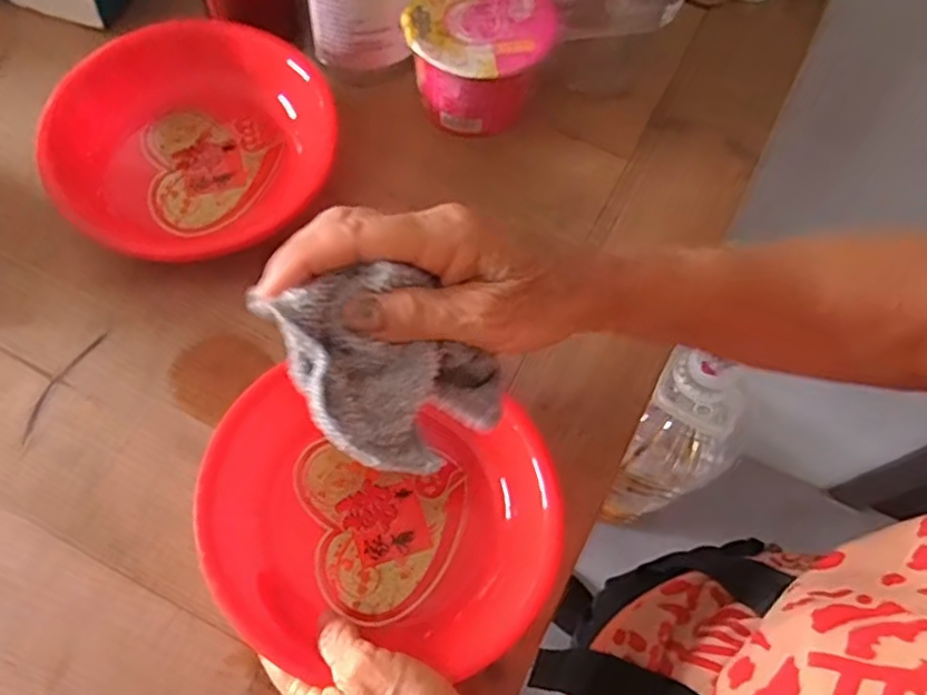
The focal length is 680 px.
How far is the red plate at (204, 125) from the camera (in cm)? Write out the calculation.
Endpoints: (35, 140), (338, 140)
True size ≈ 20.6 cm
Size in the image = 338 − 35 = 303 px
Distance from the camera = focal length × true size ÷ size in the image = 680 × 20.6 ÷ 303 = 46.2 cm
